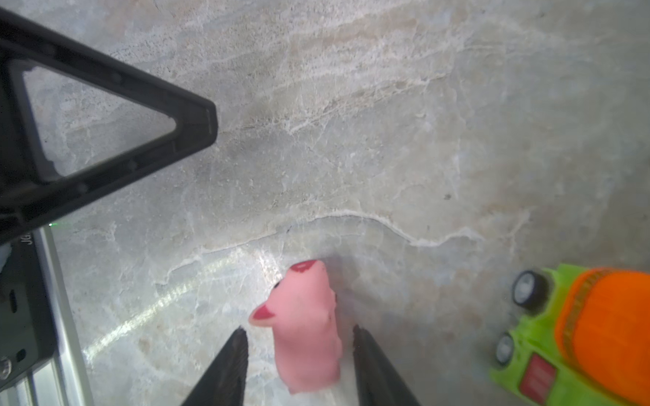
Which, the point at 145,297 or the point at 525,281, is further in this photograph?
the point at 145,297

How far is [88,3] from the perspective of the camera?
0.18 m

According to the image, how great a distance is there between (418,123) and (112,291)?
0.20m

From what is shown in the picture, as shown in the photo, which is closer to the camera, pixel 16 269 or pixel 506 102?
pixel 506 102

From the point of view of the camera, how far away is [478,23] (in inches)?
4.61

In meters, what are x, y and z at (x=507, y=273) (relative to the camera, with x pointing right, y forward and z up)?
(0.071, 0.105, -0.026)

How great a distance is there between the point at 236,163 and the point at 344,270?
0.263 feet

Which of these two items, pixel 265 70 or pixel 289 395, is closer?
pixel 289 395

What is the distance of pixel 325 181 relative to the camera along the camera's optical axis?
0.405ft

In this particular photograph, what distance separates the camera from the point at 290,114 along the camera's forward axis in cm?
13.1

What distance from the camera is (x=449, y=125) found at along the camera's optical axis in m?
0.12

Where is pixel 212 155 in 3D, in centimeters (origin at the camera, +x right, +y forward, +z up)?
(-6.6, 13.9, 2.6)

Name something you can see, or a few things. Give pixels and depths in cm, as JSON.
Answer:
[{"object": "small pink pig", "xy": [305, 325], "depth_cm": 8.9}]

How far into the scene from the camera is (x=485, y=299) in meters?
0.10

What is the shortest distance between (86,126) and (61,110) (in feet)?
0.11

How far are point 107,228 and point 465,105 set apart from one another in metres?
0.22

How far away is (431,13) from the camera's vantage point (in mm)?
122

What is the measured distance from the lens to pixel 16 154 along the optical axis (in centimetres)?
6.8
